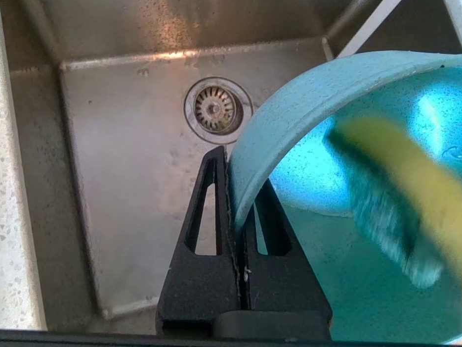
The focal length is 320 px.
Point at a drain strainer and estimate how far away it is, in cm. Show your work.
Location: (219, 111)
Endpoints: (199, 136), (233, 82)
Span in the image = sqrt((233 - 199)**2 + (136 - 82)**2) = 64 px
Actual span ~ 10.0 cm
Distance = focal length * actual span / span in the image = 320 * 10.0 / 64 = 50.0 cm
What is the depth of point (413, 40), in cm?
40.7
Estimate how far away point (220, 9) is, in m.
0.406
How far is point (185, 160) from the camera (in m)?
0.486
